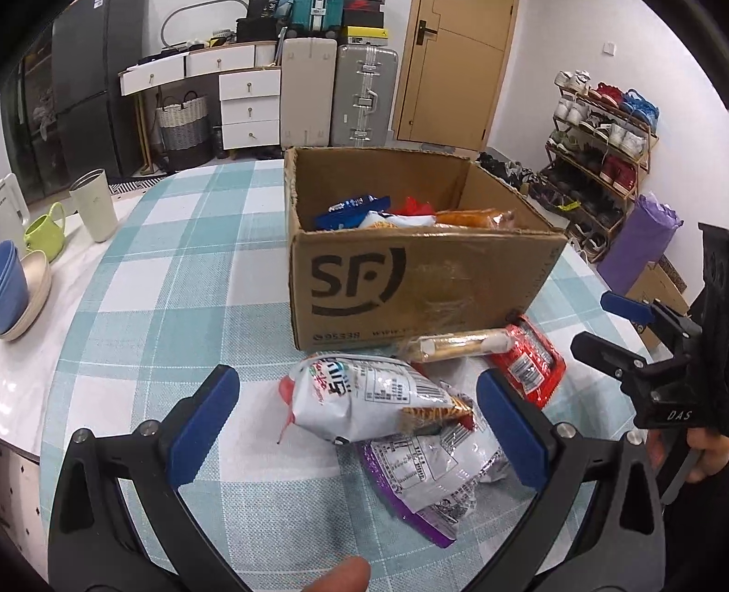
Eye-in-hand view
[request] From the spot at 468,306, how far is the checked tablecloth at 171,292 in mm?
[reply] 322
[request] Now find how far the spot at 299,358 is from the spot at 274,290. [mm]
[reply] 94
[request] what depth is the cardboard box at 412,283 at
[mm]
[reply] 212
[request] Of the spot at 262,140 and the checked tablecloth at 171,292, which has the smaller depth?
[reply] checked tablecloth at 171,292
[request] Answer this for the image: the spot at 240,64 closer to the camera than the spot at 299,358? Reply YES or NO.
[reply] NO
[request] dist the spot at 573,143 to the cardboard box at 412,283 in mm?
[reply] 2532
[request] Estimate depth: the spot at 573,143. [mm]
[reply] 1617
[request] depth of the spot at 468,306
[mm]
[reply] 249
